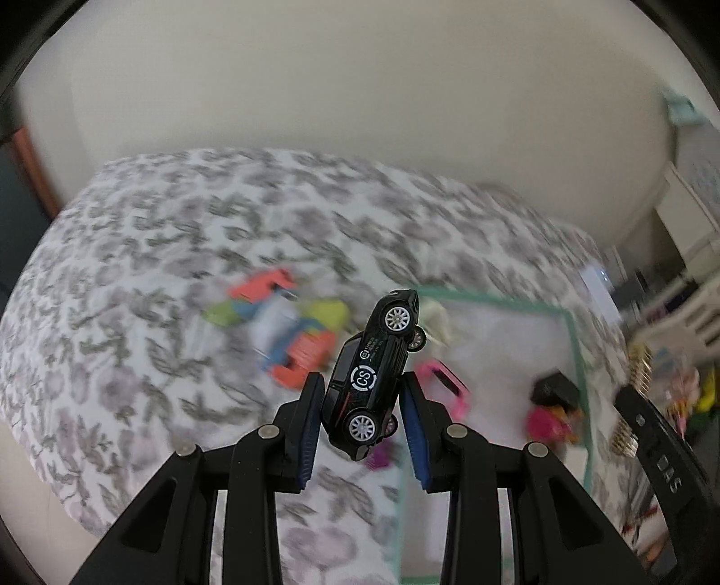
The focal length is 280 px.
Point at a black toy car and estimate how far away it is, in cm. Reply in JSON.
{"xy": [361, 394], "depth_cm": 10.2}
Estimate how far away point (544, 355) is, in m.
0.289
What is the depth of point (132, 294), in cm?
27.8
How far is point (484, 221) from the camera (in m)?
0.395
